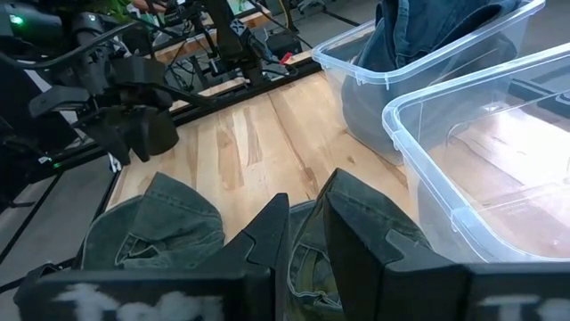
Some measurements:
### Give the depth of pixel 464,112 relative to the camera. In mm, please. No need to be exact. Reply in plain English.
301mm or so.

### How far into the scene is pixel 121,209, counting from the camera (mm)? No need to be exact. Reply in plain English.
Somewhere near 411mm.

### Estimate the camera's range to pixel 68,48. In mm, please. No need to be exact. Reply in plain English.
I'd say 350mm.

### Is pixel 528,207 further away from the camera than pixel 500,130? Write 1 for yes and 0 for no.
0

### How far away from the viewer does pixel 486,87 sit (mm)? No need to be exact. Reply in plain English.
Estimated at 270mm.

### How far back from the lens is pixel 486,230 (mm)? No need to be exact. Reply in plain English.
It's 148mm away.

